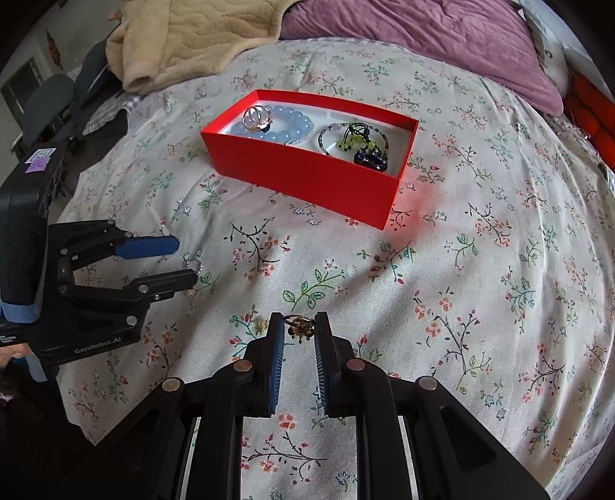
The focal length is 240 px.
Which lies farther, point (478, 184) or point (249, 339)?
point (478, 184)

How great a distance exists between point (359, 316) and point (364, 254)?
0.05 m

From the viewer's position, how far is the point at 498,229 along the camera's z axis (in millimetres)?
162

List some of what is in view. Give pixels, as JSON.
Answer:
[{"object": "gold ring", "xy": [298, 324]}]

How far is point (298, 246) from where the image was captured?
0.574 feet

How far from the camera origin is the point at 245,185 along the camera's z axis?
0.725 feet

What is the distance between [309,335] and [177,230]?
0.16 metres

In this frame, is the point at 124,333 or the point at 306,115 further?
the point at 306,115

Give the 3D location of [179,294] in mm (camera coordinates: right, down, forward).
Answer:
(-101, 29, 177)

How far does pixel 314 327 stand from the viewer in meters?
0.11

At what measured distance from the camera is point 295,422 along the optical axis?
4.83 inches

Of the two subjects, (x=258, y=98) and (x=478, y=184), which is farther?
(x=258, y=98)

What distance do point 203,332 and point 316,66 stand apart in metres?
0.41

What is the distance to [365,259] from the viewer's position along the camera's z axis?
16.9cm

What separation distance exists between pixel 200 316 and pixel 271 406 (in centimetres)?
11.6

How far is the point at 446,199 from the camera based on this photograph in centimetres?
18.3

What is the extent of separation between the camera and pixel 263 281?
16.7cm

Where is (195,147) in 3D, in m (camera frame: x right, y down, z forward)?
(-0.133, -0.142, 0.255)
